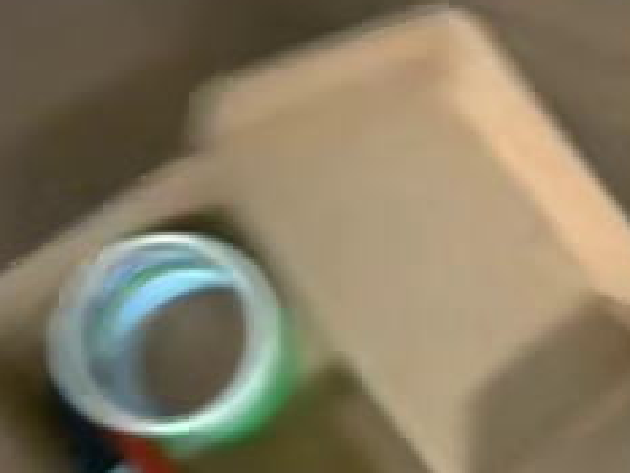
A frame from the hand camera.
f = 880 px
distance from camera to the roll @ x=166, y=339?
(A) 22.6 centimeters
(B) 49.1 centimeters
(B) 49.1 centimeters
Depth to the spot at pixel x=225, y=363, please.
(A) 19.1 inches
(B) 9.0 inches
(A) 19.1 inches
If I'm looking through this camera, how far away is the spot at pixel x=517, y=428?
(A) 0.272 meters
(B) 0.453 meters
(B) 0.453 meters
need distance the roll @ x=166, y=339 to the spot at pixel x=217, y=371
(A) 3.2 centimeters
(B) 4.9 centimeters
(A) 3.2 centimeters
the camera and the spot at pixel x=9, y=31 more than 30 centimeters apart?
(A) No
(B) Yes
(B) Yes
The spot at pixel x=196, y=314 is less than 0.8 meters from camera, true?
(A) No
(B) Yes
(B) Yes
